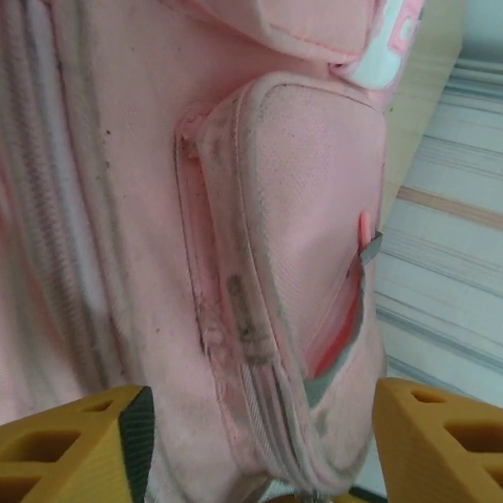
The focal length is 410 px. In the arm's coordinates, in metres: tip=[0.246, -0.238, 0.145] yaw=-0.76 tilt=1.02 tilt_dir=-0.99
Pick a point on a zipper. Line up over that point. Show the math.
Zipper: pixel (12, 30)
Spot straight below the gripper: (154, 339)
Gap right in the picture ≈ -0.003 m
Gap up in the picture ≈ 0.072 m
Picture right, in the arm's axes = (cos(yaw), sin(yaw)) = (cos(-0.76), sin(-0.76)) = (0.725, -0.689)
Picture up, in the arm's axes = (-sin(yaw), cos(yaw)) = (0.689, 0.725)
Move = gap right · picture right + gap up · picture up = -0.003 · (0.725, -0.689) + 0.072 · (0.689, 0.725) = (0.047, 0.054) m
Goal = tip + move = (0.246, -0.238) + (0.047, 0.054) = (0.293, -0.184) m
Distance to move = √(0.047² + 0.054²) = 0.072 m
Lined up already (within 0.02 m)? 0.072 ≥ 0.02, so no
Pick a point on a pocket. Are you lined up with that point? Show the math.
Pocket: pixel (280, 163)
Spot straight below the gripper: (154, 339)
Gap right in the picture ≈ 0.052 m
Gap up in the picture ≈ 0.031 m
Picture right, in the arm's axes = (cos(yaw), sin(yaw)) = (cos(-0.76), sin(-0.76)) = (0.725, -0.689)
Picture up, in the arm's axes = (-sin(yaw), cos(yaw)) = (0.689, 0.725)
Move = gap right · picture right + gap up · picture up = 0.052 · (0.725, -0.689) + 0.031 · (0.689, 0.725) = (0.059, -0.013) m
Goal = tip + move = (0.246, -0.238) + (0.059, -0.013) = (0.305, -0.251) m
Distance to move = √(0.059² + (-0.013)²) = 0.060 m
Lined up (within 0.02 m)? 0.060 ≥ 0.02, so no
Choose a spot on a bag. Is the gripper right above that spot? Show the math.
Bag: pixel (180, 151)
Spot straight below the gripper: (154, 339)
Gap right in the picture ≈ 0.027 m
Gap up in the picture ≈ 0.040 m
Picture right, in the arm's axes = (cos(yaw), sin(yaw)) = (cos(-0.76), sin(-0.76)) = (0.725, -0.689)
Picture up, in the arm's axes = (-sin(yaw), cos(yaw)) = (0.689, 0.725)
Move = gap right · picture right + gap up · picture up = 0.027 · (0.725, -0.689) + 0.040 · (0.689, 0.725) = (0.047, 0.010) m
Goal = tip + move = (0.246, -0.238) + (0.047, 0.010) = (0.293, -0.228) m
Distance to move = √(0.047² + 0.010²) = 0.048 m
Lined up (within 0.02 m)? 0.048 ≥ 0.02, so no
